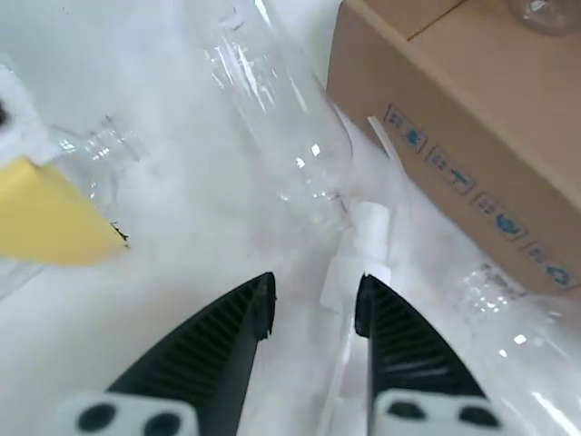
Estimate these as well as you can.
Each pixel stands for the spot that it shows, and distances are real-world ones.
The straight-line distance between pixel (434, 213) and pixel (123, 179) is 13.0 cm.
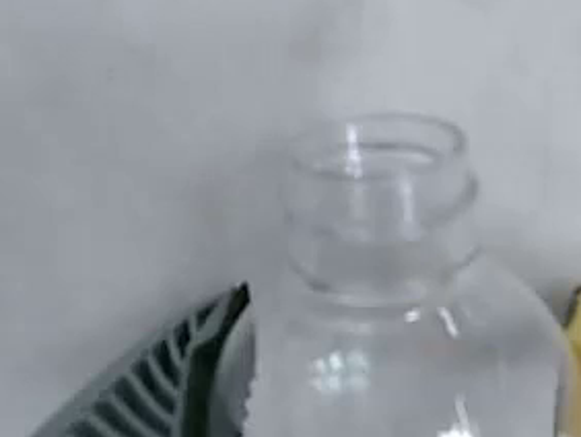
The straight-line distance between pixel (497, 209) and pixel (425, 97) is 1.9 cm.
